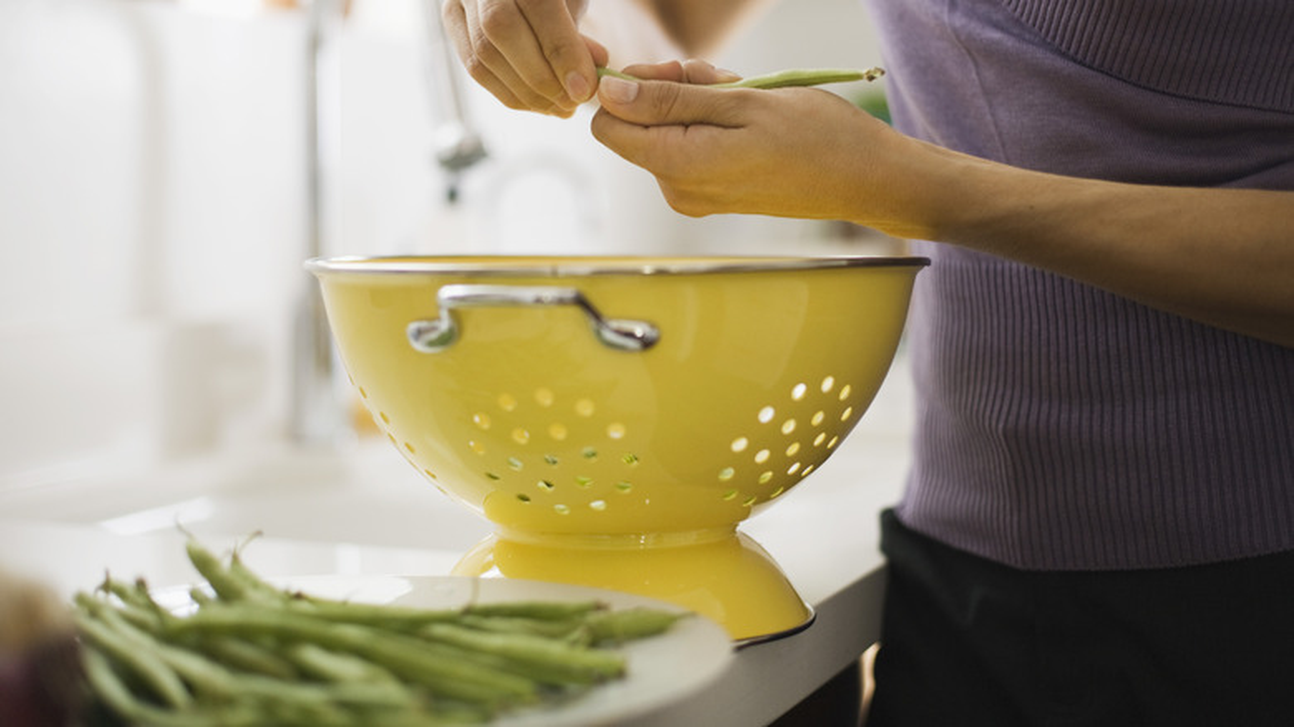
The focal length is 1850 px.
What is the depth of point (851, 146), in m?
0.82
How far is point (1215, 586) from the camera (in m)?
0.92
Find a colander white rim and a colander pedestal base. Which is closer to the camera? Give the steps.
Colander white rim: pixel (594, 266), depth ~ 72.0 cm
Colander pedestal base: pixel (659, 575), depth ~ 79.4 cm
Depths: 72.0 < 79.4
Answer: colander white rim
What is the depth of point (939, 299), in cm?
101.3
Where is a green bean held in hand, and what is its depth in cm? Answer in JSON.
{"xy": [777, 77], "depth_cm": 86.7}
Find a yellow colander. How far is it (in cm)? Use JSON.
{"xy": [621, 402], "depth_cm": 74.5}
